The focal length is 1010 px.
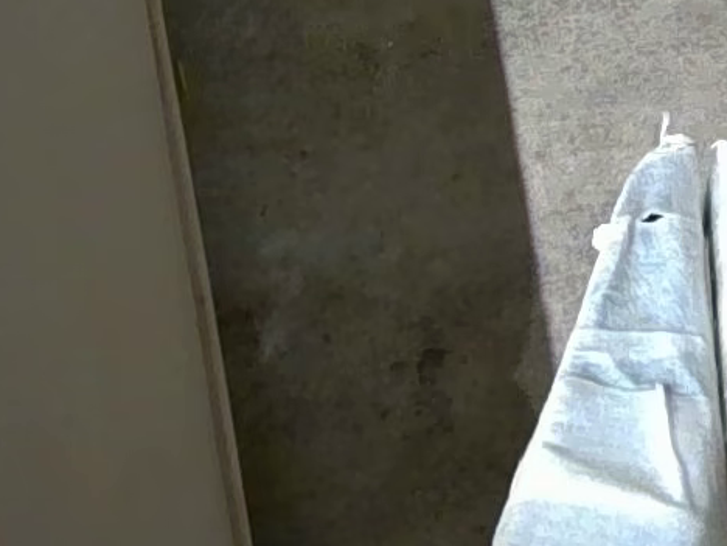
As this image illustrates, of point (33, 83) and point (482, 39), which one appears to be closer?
point (33, 83)

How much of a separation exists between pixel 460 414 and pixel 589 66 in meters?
0.215

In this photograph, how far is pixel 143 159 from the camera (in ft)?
1.356

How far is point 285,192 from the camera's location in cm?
61.2

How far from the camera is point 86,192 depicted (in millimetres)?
365

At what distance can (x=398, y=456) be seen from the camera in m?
0.600

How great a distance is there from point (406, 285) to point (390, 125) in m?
0.093

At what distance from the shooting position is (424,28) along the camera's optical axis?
1.921 feet

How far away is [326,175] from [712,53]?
0.234m

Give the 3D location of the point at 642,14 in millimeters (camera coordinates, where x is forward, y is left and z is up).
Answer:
(550, -158, 148)

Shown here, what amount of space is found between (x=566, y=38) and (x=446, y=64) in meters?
0.071

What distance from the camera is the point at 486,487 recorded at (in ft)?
1.927

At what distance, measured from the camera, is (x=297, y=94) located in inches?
23.92

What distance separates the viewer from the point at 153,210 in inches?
16.20

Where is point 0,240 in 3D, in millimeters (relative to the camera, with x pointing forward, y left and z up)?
(316, 99, 10)

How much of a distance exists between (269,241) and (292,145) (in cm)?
5.8

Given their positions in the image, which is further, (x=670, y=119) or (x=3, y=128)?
(x=670, y=119)

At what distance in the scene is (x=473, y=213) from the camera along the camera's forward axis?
582mm

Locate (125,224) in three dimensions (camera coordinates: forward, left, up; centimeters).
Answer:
(38.8, 8.1, 1.8)

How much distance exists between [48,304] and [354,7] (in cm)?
32.1
